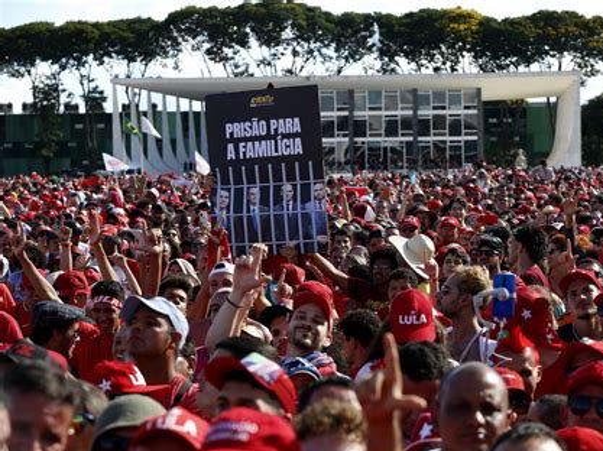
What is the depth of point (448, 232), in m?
13.707
